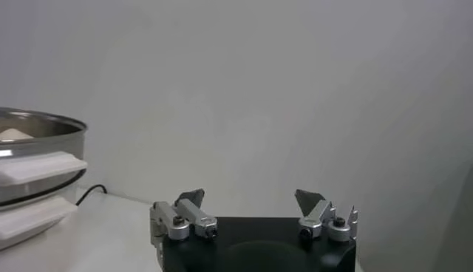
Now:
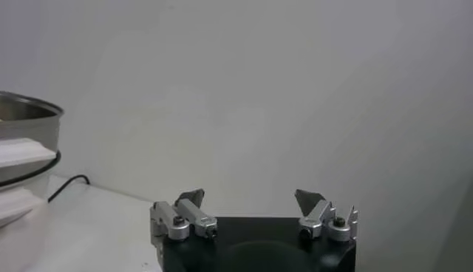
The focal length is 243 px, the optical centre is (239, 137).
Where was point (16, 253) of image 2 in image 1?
[53, 255]
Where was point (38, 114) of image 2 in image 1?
[65, 130]
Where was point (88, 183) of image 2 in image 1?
[105, 192]
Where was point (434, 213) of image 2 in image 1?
[437, 208]
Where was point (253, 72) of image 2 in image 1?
[257, 82]
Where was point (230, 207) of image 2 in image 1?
[241, 210]
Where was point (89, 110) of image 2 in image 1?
[104, 124]
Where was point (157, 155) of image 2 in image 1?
[169, 163]
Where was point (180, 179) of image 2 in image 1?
[192, 185]
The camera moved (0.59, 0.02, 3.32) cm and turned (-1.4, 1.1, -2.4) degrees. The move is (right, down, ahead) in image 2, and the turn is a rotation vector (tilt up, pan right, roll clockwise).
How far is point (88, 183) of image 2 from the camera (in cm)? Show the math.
In image 1: (105, 192)
Lens distortion: small
Corrected for the turn = (105, 192) rotated by (1.4, -1.1, 2.4) degrees = (97, 181)
Disparity in x = 97 - 88 = 9 px, too small to triangulate
Estimated depth ≈ 61.2 cm
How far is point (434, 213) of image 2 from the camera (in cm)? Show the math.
In image 1: (437, 208)
Lens distortion: small
Corrected for the turn = (437, 208) rotated by (1.4, -1.1, 2.4) degrees = (425, 209)
Disparity in x = 425 - 434 = -9 px, too small to triangulate
Estimated depth ≈ 48.1 cm
